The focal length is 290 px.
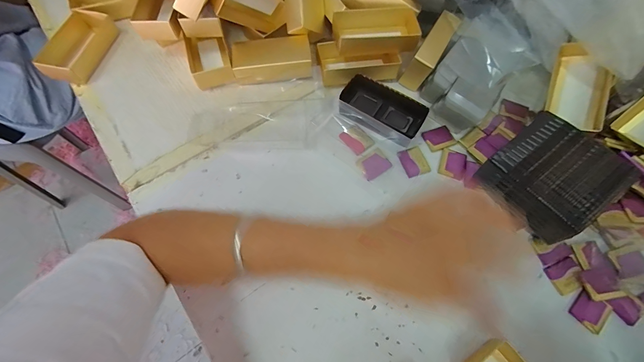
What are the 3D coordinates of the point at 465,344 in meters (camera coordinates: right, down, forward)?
(0.153, 0.174, 0.311)

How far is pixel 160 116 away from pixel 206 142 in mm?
84

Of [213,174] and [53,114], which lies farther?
[53,114]

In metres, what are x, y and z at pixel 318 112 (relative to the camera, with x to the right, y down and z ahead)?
(-0.005, -0.098, 0.418)

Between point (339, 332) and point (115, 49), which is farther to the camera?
point (115, 49)

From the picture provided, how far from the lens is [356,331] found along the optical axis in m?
0.312

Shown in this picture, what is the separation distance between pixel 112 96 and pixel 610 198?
0.636 meters

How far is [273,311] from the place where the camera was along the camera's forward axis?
31.9 cm

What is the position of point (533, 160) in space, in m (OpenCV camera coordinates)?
(0.238, -0.023, 0.330)

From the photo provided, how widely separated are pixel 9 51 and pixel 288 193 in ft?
2.351

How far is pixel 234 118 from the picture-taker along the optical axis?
1.373ft

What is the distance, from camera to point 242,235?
9.55 inches

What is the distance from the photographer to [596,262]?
13.44 inches

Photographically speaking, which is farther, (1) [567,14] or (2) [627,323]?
(1) [567,14]

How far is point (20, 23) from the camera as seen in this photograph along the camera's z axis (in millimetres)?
681

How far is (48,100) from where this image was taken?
67.8 centimetres

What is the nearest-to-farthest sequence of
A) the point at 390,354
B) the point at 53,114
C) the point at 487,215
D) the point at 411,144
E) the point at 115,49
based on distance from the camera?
the point at 390,354, the point at 487,215, the point at 411,144, the point at 115,49, the point at 53,114

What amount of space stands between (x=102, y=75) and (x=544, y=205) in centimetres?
61.8

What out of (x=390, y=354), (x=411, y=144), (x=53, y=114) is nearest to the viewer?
(x=390, y=354)

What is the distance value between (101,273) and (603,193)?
1.519 ft

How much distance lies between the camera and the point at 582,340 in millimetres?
315

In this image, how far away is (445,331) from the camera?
12.36 inches

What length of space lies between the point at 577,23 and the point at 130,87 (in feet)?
1.990
